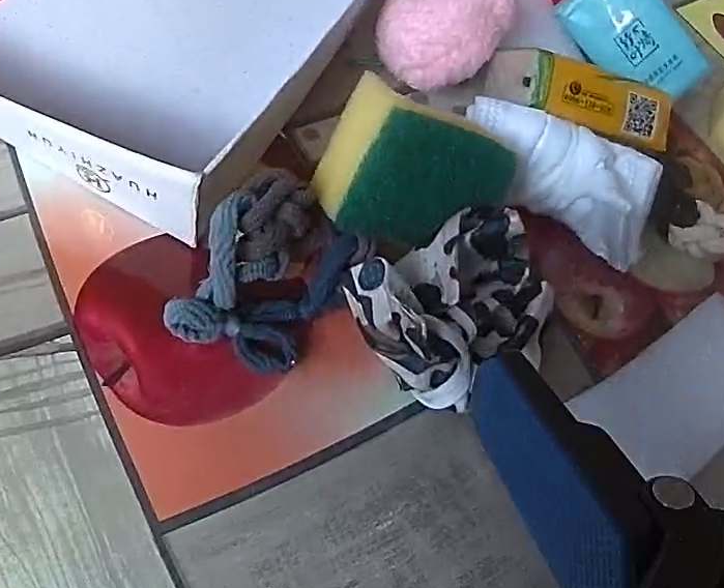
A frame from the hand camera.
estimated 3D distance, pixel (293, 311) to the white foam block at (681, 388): 15 centimeters.
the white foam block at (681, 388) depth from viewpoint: 22 centimeters.
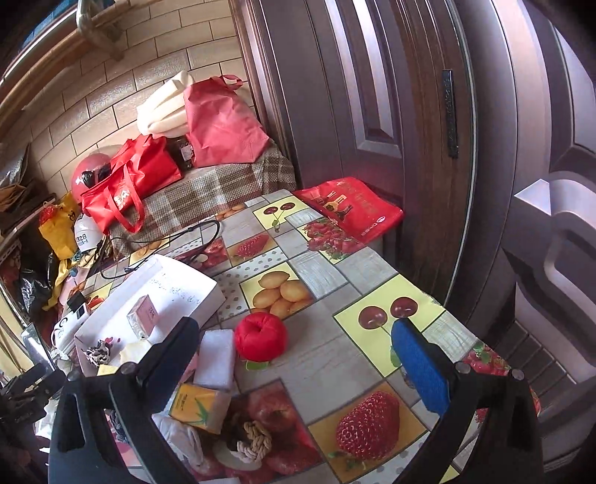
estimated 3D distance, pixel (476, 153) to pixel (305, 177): 64 centimeters.
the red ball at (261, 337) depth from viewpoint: 26 centimeters.
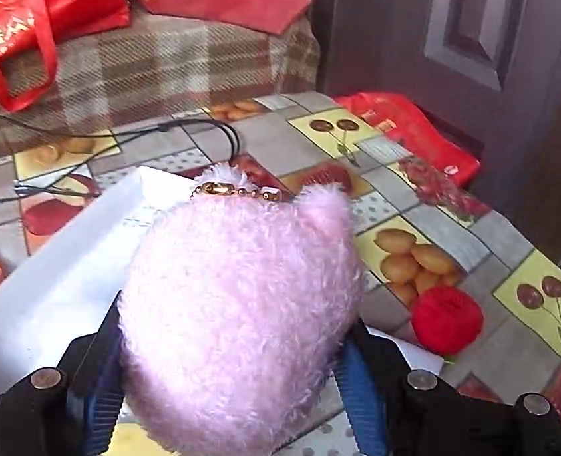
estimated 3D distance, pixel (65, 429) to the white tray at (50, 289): 34 centimeters.
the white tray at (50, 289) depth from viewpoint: 35 centimeters.
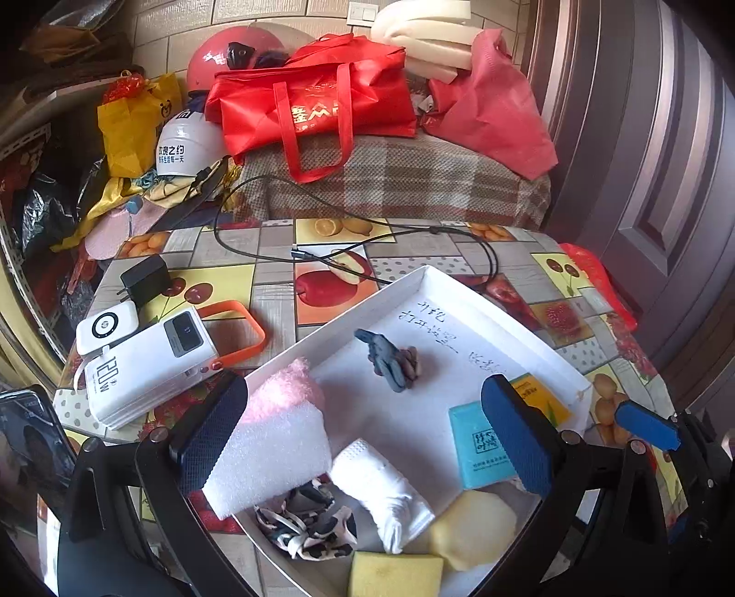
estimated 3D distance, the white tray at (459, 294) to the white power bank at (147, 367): 33 centimeters.
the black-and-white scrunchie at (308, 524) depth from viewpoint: 14 centimeters.
